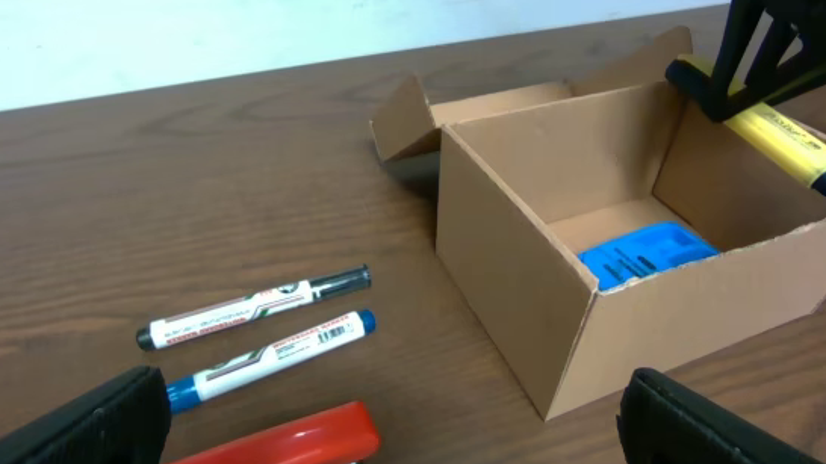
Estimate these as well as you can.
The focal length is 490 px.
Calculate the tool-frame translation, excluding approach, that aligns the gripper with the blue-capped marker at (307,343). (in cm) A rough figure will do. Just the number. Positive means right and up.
(-5, -11)

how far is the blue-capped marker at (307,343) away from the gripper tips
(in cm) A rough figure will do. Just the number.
18

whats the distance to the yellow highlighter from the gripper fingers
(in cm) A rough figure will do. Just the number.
27

